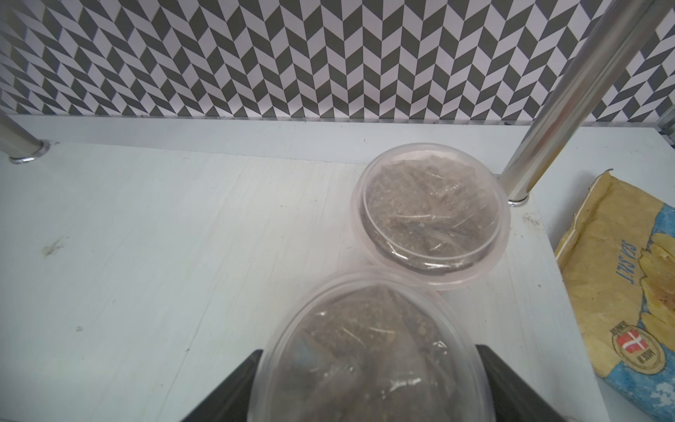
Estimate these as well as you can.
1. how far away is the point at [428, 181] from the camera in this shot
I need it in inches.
5.2
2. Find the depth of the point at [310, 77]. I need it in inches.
13.1
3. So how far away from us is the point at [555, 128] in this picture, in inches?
5.8
